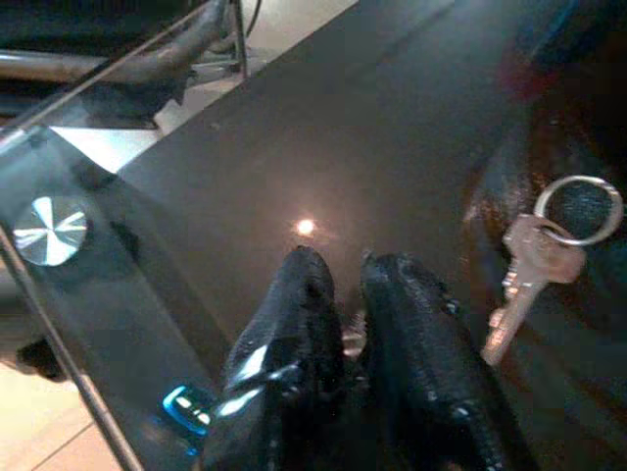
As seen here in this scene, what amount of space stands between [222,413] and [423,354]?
0.105 ft

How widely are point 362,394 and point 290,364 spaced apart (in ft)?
0.06

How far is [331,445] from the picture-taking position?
0.06 m

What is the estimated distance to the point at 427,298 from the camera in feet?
0.24

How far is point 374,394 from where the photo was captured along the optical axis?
0.233ft

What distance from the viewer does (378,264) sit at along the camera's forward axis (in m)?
0.09

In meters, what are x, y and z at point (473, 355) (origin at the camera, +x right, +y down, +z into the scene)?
(0.025, 0.019, 0.062)

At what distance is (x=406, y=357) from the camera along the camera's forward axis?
0.207 feet

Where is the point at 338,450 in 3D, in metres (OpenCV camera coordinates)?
(0.004, 0.035, 0.064)

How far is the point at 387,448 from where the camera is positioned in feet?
0.21

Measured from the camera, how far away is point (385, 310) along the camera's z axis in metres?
0.07

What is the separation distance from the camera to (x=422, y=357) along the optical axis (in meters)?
0.06

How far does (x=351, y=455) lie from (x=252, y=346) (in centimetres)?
2.4

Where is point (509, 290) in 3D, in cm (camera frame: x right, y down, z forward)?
(5.6, 1.7, 11.4)

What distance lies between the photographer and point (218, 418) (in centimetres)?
5.9

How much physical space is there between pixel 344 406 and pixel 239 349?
0.02 meters
